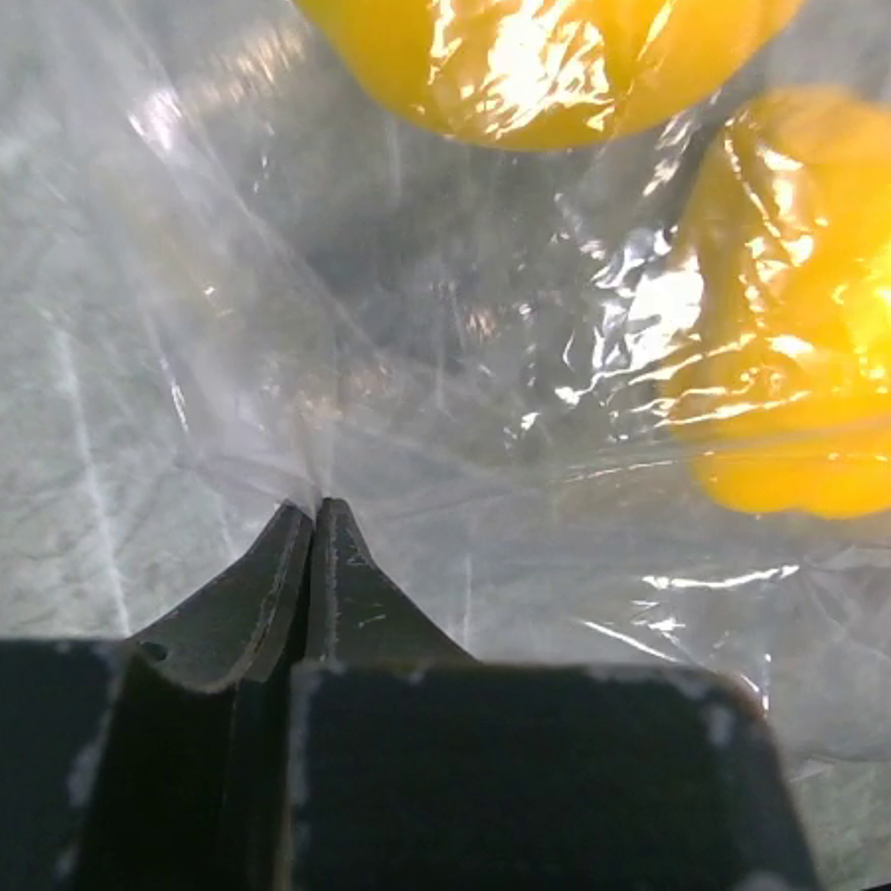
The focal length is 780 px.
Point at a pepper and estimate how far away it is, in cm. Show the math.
Pixel: (824, 382)
Edge pixels: (822, 89), (822, 516)
Size in the image = 516 - 89 = 427 px
True size ≈ 11.2 cm
Distance from the camera = focal length · true size / size in the image = 780 · 11.2 / 427 = 20.5 cm
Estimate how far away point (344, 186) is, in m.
0.188
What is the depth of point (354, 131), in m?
0.183
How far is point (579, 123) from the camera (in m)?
0.180
